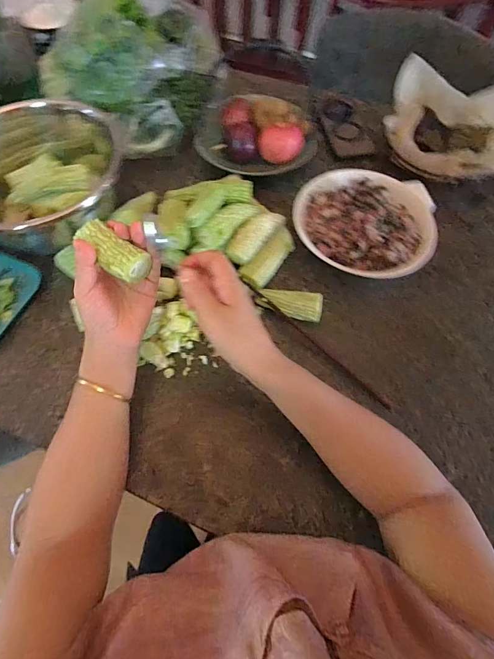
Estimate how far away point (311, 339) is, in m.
0.463
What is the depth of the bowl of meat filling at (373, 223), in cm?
52.2
